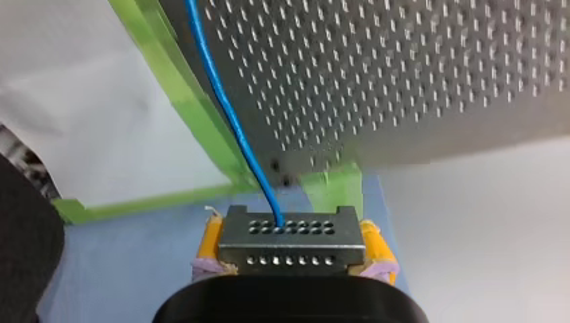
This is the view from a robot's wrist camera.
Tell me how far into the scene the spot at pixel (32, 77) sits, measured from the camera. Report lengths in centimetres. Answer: 44.1 cm
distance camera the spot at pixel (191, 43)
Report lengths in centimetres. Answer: 36.4 cm
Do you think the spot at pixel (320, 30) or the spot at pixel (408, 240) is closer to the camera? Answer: the spot at pixel (320, 30)
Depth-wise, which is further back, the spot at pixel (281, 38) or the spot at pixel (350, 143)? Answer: the spot at pixel (350, 143)
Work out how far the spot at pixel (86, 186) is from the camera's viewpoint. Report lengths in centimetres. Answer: 55.8 cm
